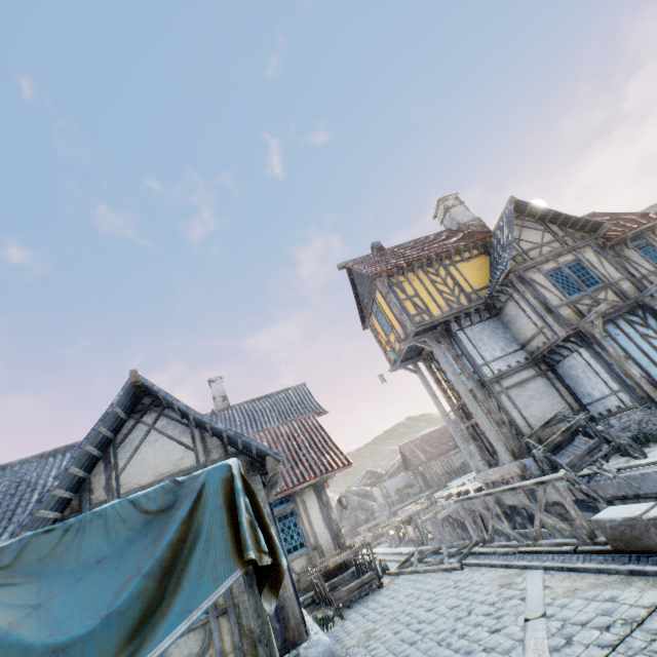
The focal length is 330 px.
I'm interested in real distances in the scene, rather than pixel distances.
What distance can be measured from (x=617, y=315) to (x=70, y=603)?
16.2 metres

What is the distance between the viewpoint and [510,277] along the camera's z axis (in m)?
13.2

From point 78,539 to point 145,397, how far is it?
4.90 meters

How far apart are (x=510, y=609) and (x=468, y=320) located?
454 inches

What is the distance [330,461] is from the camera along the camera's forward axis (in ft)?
41.1

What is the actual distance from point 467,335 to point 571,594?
10.9m

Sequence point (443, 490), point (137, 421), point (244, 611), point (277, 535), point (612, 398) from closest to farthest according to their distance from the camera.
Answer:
1. point (244, 611)
2. point (277, 535)
3. point (137, 421)
4. point (612, 398)
5. point (443, 490)

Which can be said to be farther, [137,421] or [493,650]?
[137,421]

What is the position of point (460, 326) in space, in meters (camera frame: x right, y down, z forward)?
(5.81, -0.07, 14.47)

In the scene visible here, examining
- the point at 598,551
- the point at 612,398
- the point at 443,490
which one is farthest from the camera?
the point at 443,490

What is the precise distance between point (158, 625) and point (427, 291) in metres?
13.8

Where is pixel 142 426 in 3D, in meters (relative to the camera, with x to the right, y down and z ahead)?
(-4.36, 2.30, 7.69)

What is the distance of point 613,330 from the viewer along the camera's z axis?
39.0 ft

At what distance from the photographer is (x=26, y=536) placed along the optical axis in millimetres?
3516

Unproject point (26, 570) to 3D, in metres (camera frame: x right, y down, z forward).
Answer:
(-3.05, 2.44, 3.31)

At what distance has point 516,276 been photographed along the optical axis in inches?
512

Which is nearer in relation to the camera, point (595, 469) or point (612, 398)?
point (595, 469)

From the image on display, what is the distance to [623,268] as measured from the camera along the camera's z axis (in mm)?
12875

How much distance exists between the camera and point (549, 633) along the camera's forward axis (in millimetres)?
3723

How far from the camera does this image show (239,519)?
3.57 metres

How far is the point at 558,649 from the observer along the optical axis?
3418 mm

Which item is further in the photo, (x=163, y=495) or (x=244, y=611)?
(x=244, y=611)

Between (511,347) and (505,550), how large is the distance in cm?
936
